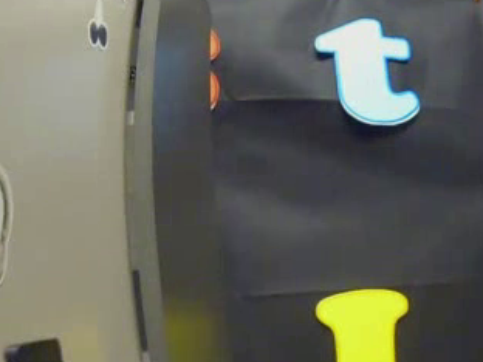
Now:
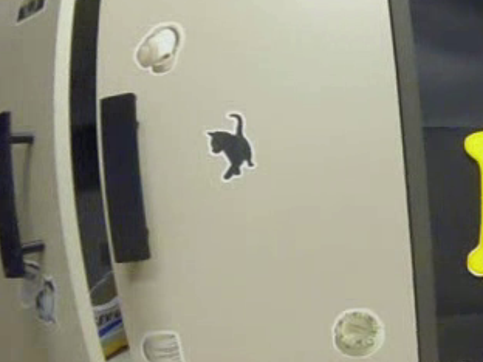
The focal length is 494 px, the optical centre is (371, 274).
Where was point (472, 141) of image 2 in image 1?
[325, 306]
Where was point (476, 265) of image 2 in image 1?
out of view
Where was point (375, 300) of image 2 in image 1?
out of view
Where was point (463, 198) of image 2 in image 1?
out of view
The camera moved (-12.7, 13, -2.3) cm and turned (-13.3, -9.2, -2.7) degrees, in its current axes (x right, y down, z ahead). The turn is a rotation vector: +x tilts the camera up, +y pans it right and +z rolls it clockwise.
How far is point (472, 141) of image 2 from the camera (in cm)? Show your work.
In image 1: (325, 306)
Lens distortion: too large to triangulate
Estimated depth ≈ 81.9 cm
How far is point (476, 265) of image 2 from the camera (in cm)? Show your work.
In image 1: out of view, so can't triangulate
Estimated depth ≈ 85.7 cm
